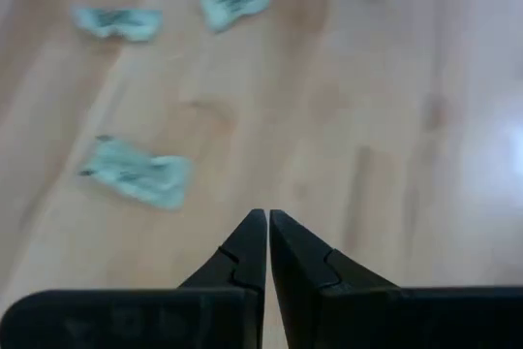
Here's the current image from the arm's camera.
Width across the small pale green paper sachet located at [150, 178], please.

28 millimetres

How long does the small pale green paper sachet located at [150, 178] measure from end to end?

59 millimetres

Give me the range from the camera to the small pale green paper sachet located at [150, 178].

188 millimetres

